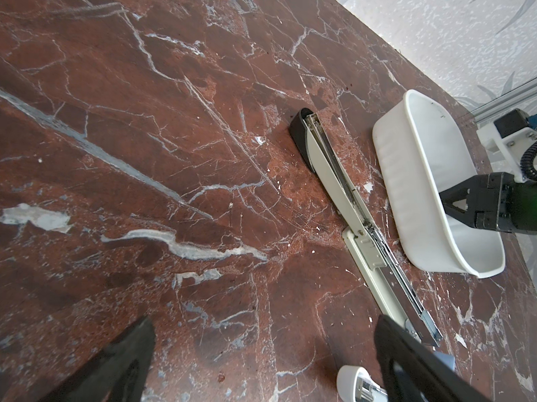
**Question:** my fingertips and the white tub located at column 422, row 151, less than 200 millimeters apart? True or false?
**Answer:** false

